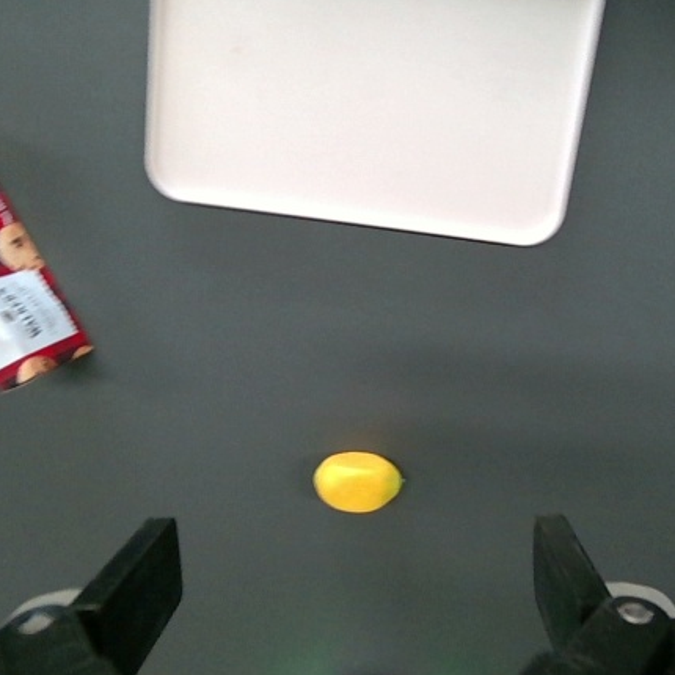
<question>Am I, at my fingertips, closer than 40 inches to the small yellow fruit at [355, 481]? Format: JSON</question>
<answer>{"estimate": true}</answer>
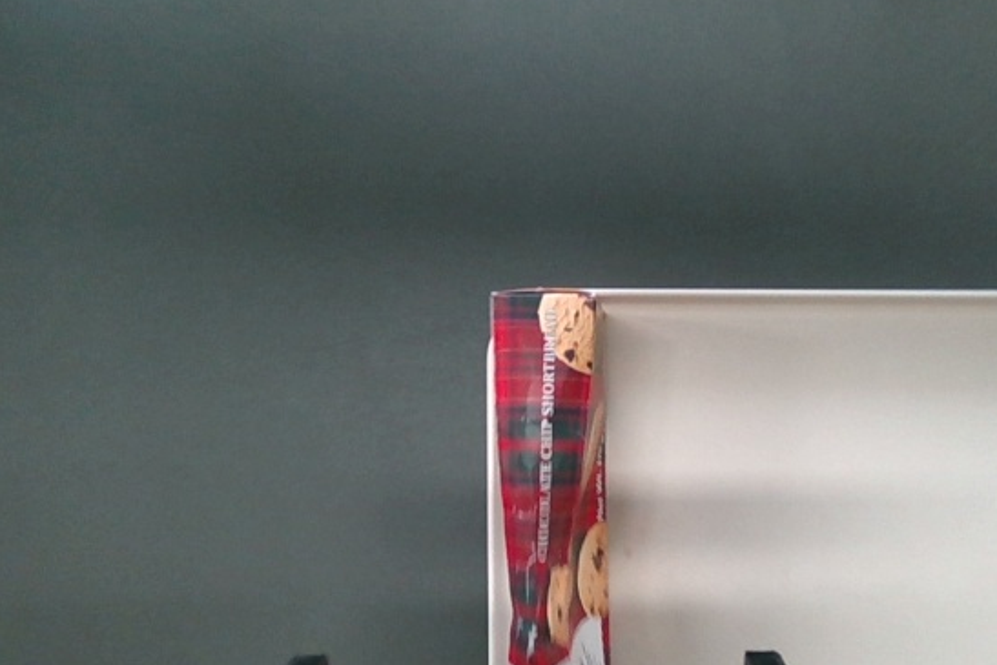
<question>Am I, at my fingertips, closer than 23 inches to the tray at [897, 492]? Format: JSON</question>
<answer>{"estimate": true}</answer>
